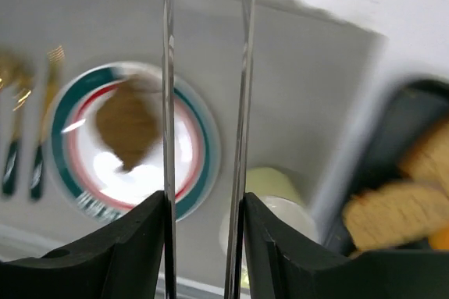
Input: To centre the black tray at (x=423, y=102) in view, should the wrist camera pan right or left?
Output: Right.
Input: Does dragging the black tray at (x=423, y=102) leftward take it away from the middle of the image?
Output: No.
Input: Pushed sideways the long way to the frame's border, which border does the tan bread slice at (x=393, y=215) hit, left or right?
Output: Left.
